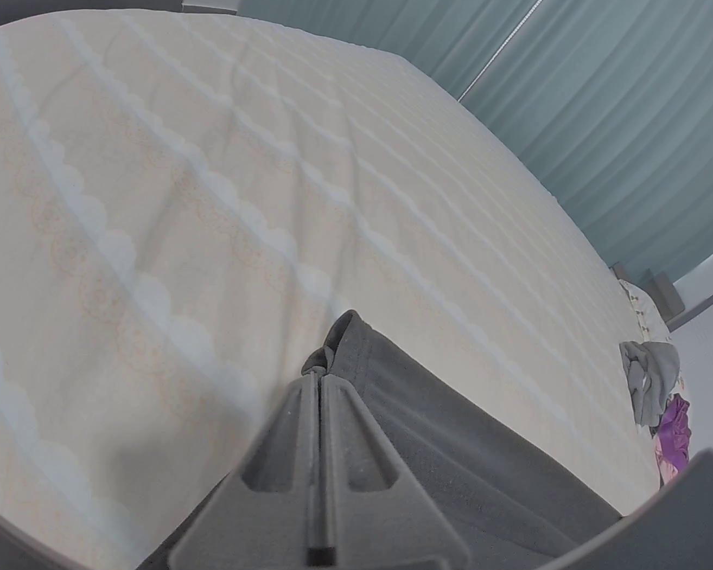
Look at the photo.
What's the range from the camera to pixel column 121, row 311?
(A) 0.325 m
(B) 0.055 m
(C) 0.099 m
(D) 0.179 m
(C) 0.099 m
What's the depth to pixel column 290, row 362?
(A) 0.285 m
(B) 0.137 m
(B) 0.137 m
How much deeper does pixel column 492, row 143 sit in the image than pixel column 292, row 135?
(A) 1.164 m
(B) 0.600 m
(B) 0.600 m
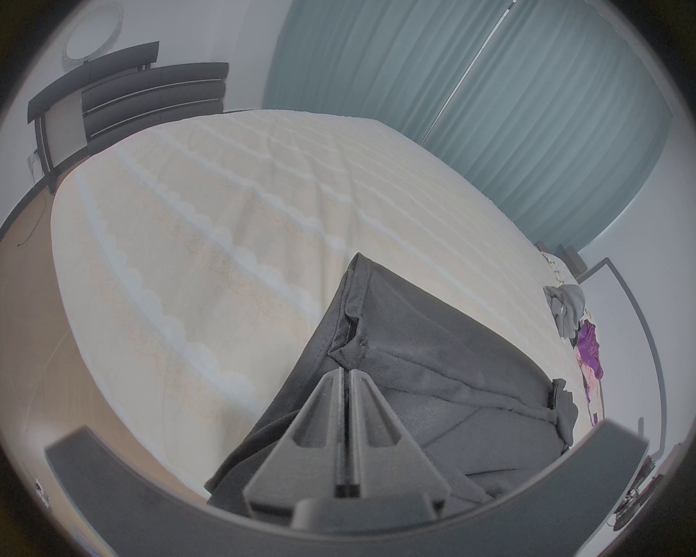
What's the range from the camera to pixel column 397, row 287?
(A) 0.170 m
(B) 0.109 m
(A) 0.170 m
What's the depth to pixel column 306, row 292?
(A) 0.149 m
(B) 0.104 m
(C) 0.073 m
(A) 0.149 m
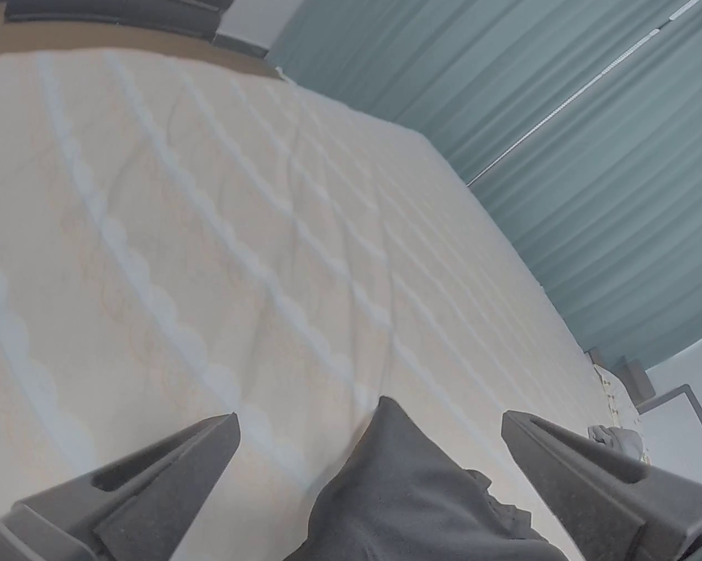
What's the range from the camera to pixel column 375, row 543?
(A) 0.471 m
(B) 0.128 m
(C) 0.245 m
(B) 0.128 m
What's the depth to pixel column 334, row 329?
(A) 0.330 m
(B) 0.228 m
(B) 0.228 m
